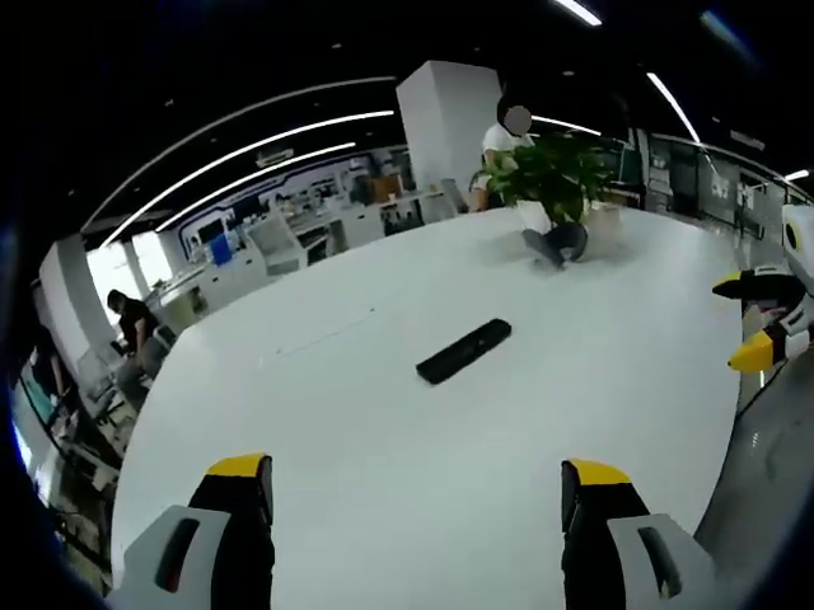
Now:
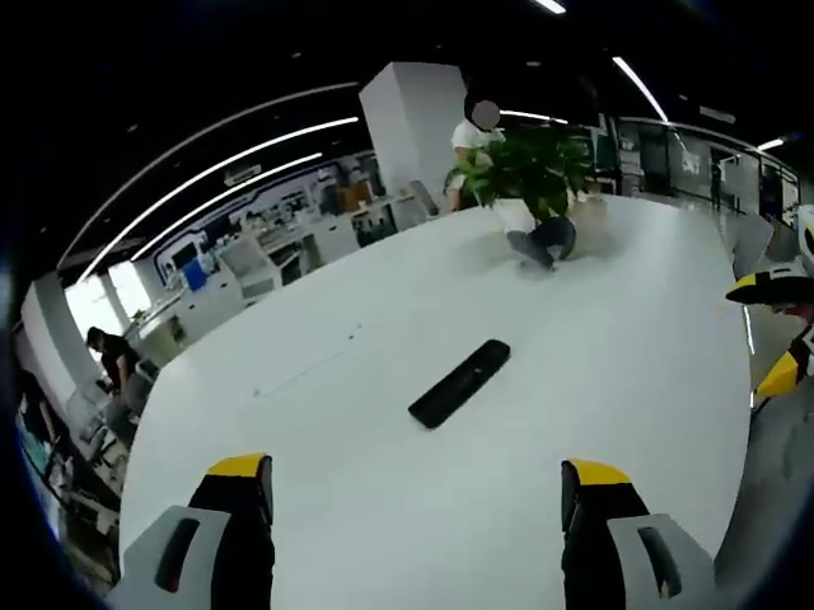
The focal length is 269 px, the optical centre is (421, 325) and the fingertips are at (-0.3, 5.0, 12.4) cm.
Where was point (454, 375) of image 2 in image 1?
[459, 344]
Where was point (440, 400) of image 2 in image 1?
[445, 363]
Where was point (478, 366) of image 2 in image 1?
[481, 338]
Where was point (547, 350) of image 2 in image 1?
[546, 333]
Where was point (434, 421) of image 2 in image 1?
[437, 379]
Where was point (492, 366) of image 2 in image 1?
[494, 340]
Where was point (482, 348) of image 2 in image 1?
[486, 325]
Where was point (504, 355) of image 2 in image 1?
[505, 332]
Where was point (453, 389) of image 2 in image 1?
[457, 355]
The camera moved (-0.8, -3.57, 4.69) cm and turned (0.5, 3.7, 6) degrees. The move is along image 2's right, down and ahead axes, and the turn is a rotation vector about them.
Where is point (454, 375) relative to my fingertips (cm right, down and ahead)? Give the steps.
In image 1: (459, 344)
Lens distortion: small
With the camera's turn undone = (459, 344) rotated by (-0.5, -3.7, -6) degrees = (443, 343)
Parallax in y = 343 − 375 = -32 px
Pixels from centre = 343 − 325 = 18 px
Depth = (focal length × move down − pixels from centre × move ahead) / parallax = (269 × (-3.57) − 18 × 4.69) / (-32) = (-960.33 − 84.42) / (-32) = -1044.75 / (-32) = 32.6 cm
Right of the camera ≈ 4.1 cm
Down from the camera ≈ 6.2 cm
From the fingertips = (right, down, depth) − fingertips = (4.1, 6.2, 32.6) − (-0.3, 5.0, 12.4) = (4.4, 1.2, 20.2) cm
Is that point where the fingertips would close? no
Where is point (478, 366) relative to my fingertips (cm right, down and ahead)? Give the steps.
In image 1: (481, 338)
Lens distortion: small
With the camera's turn undone = (481, 338) rotated by (-0.5, -3.7, -6) degrees = (464, 335)
Parallax in y = 335 − 366 = -31 px
Pixels from centre = 335 − 325 = 10 px
Depth = (focal length × move down − pixels from centre × move ahead) / parallax = (269 × (-3.57) − 10 × 4.69) / (-31) = (-960.33 − 46.9) / (-31) = -1007.23 / (-31) = 32.5 cm
Right of the camera ≈ 7.2 cm
Down from the camera ≈ 5.1 cm
From the fingertips = (right, down, depth) − fingertips = (7.2, 5.1, 32.5) − (-0.3, 5.0, 12.4) = (7.5, 0.1, 20.1) cm
Is that point where the fingertips would close? no
